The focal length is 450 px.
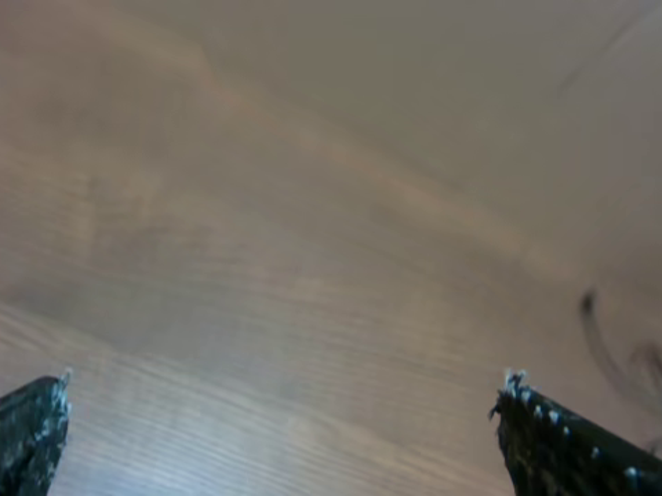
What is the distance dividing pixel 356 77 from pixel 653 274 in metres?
0.556

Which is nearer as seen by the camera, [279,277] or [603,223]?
[279,277]

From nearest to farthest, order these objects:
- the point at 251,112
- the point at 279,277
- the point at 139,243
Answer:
the point at 139,243 → the point at 279,277 → the point at 251,112

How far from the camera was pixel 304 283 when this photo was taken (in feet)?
1.313

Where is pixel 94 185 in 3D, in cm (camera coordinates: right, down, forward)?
(-18.9, -5.0, 34.2)

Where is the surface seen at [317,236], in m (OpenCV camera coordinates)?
(-0.014, -0.012, 0.450)

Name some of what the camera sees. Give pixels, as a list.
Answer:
- cables (661, 379)

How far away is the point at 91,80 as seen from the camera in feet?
1.356

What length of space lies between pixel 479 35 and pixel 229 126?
28.6 cm

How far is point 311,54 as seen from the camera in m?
0.513

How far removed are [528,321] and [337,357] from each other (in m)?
0.300

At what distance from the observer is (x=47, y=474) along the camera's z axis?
8.4 cm

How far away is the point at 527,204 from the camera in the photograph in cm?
64.6

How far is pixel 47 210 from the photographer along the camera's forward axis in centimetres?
30.8

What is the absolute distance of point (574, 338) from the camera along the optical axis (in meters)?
0.592

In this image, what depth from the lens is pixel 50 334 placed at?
0.260 m

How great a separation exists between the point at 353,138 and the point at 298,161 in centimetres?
10.8

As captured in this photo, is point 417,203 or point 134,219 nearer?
point 134,219
